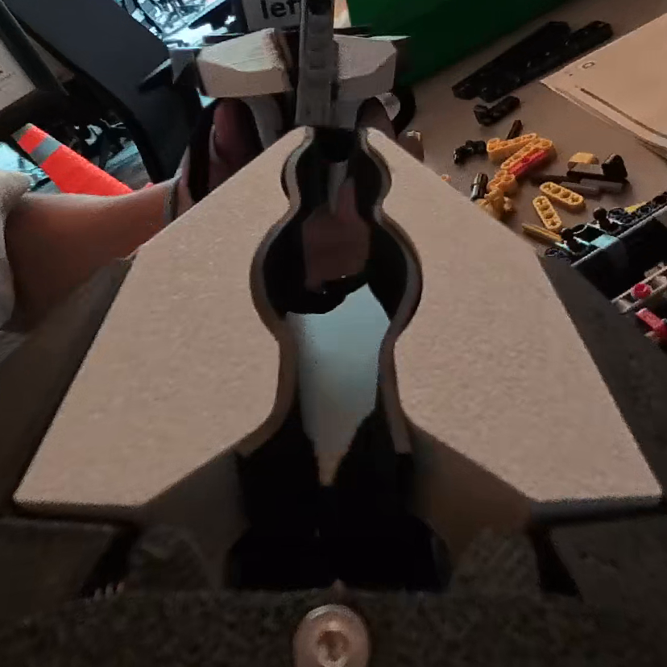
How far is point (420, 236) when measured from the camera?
0.323 ft

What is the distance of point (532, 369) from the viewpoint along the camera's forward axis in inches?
3.14

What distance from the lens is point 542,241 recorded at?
319 millimetres

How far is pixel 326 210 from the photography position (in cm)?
24.3

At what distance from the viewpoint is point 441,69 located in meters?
0.539

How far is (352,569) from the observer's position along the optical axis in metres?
0.240

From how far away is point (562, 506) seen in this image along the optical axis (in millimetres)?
68

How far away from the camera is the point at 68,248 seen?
0.398 m
